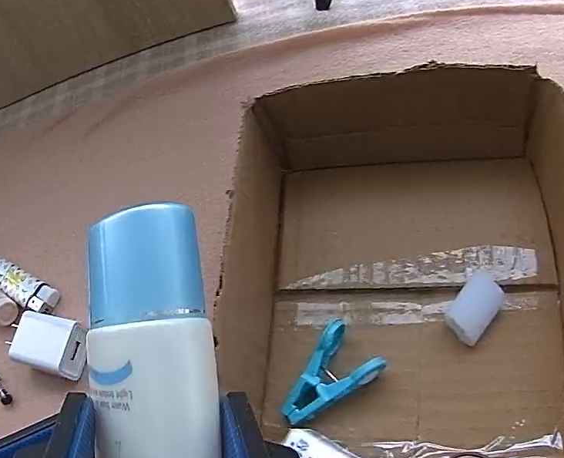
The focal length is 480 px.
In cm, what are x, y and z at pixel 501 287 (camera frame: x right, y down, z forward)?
(11.3, 2.5, 22.1)

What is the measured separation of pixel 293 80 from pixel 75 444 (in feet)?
0.99

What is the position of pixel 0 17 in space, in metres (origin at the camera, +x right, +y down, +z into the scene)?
(-0.255, -0.218, 0.372)

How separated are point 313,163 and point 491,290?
0.13 metres

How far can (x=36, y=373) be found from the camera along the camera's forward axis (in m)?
0.27

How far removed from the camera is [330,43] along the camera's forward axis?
34.5cm

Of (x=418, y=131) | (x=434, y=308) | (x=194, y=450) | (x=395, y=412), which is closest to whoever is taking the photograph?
(x=194, y=450)

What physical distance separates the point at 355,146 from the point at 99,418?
210mm

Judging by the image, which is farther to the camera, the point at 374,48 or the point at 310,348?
the point at 374,48

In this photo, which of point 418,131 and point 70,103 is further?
point 70,103

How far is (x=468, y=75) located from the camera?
0.22 metres

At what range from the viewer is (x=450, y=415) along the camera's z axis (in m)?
0.20

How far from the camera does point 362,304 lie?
23.7cm

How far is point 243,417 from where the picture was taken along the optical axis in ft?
0.32

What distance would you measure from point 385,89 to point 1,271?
29.0 cm

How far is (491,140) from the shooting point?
0.818 ft

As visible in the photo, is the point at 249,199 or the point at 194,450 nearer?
the point at 194,450

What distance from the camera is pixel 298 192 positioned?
27.9cm

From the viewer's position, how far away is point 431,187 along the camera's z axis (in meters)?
0.26

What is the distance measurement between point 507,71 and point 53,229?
0.32m

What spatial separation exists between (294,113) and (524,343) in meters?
0.17

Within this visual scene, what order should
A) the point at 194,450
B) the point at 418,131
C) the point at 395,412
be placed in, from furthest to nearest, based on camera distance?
1. the point at 418,131
2. the point at 395,412
3. the point at 194,450

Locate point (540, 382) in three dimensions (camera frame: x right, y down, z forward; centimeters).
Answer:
(12.7, 6.5, 19.4)
